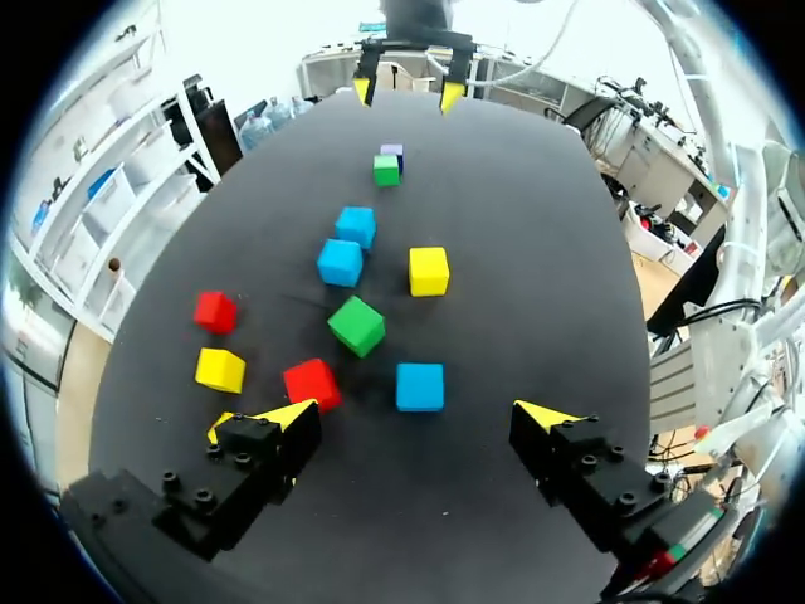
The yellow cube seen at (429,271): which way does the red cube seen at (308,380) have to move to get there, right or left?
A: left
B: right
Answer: B: right
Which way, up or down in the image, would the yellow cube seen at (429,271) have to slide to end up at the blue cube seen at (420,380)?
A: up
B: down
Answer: B: down
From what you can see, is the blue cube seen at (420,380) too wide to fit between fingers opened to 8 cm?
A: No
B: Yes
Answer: A: No
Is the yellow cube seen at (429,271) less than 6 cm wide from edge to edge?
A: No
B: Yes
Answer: B: Yes
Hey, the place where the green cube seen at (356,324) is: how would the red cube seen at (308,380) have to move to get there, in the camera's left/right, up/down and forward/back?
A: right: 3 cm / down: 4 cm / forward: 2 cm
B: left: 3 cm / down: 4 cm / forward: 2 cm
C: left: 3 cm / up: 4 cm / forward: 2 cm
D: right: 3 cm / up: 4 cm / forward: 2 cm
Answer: D: right: 3 cm / up: 4 cm / forward: 2 cm
